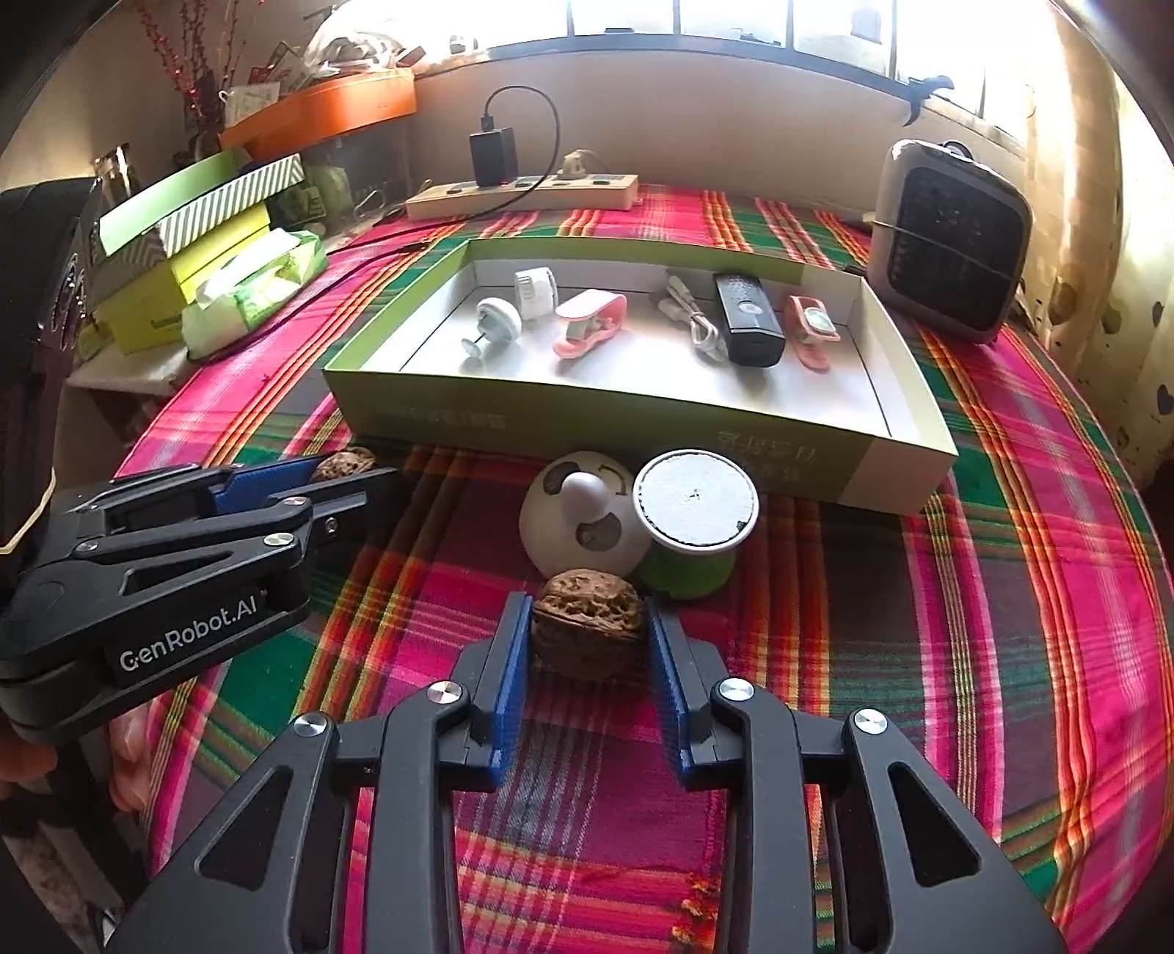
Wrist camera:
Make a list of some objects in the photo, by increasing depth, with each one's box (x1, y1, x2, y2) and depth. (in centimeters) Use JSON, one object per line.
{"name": "white round plastic object", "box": [633, 450, 760, 556], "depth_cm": 11.5}
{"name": "white plastic knob", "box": [558, 471, 613, 525], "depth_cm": 12.7}
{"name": "white round plastic object", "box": [519, 451, 651, 579], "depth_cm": 12.8}
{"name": "green cardboard box", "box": [325, 236, 957, 514], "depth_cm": 15.2}
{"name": "black remote control", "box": [715, 273, 786, 368], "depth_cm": 18.2}
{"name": "pink plastic clip", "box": [783, 296, 840, 372], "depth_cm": 19.1}
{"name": "pink plastic clip", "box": [553, 289, 627, 360], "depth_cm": 20.1}
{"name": "white round plastic object", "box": [477, 297, 522, 343], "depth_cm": 20.2}
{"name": "white round plastic object", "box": [515, 267, 558, 321], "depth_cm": 21.3}
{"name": "black power adapter", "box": [470, 113, 519, 187], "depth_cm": 36.9}
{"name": "power strip", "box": [406, 174, 638, 220], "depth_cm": 37.0}

